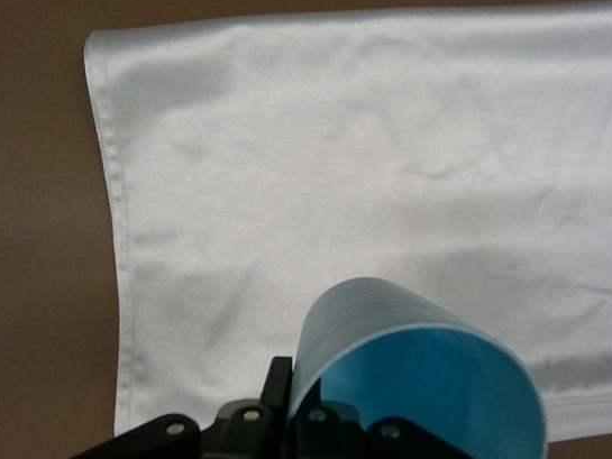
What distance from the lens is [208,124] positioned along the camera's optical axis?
1.090 ft

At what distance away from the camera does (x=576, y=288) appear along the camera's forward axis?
35.1 centimetres

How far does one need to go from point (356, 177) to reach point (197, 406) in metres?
0.215

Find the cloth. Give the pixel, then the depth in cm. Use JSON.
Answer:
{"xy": [385, 202], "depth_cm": 34.4}

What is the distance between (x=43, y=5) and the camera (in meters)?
0.331

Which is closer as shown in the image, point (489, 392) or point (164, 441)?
point (164, 441)

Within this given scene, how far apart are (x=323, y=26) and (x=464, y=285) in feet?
0.758

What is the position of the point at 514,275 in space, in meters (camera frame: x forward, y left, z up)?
(0.349, -0.171, -0.038)

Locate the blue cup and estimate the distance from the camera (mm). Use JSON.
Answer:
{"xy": [430, 388], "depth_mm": 191}

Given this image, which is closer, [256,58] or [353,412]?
[353,412]

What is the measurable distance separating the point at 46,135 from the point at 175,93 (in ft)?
0.341

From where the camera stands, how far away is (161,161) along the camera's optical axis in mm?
332

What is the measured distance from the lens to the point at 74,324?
338 millimetres

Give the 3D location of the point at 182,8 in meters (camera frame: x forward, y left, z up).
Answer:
(0.335, 0.094, 0.170)

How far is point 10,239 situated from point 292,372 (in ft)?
0.915

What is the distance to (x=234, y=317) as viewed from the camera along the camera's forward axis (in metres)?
0.339

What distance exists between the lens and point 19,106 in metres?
0.332

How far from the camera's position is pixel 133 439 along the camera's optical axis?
4.20 inches

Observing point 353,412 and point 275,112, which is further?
point 275,112
